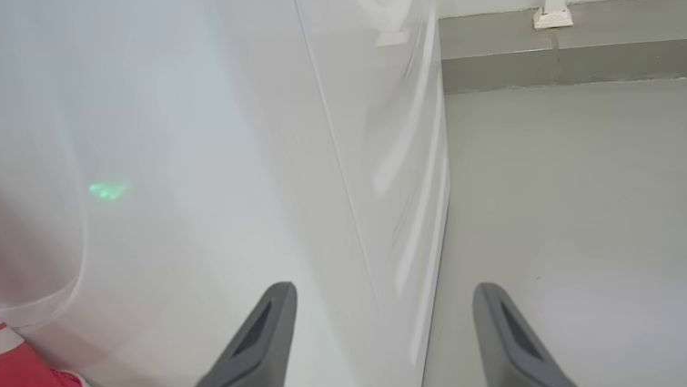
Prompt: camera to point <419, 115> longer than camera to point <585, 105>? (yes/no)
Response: No

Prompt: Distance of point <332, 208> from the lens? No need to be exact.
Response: 21 centimetres

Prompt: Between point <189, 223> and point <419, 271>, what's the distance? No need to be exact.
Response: 27 centimetres

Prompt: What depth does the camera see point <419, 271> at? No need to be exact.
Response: 42 centimetres

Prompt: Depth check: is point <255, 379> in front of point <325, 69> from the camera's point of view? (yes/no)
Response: Yes

